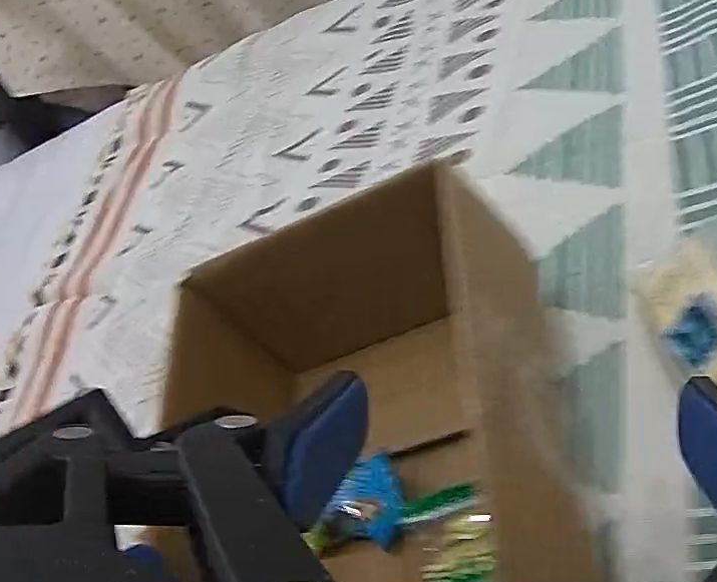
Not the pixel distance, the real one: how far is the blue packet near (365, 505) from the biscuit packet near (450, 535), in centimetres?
4.9 cm
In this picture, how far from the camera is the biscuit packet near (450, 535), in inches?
11.5 in
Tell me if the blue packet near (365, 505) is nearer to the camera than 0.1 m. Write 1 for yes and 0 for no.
0
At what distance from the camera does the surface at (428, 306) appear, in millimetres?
376 mm
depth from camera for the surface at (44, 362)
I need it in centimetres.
67.0 cm
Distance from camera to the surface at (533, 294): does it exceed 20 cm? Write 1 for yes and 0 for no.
1
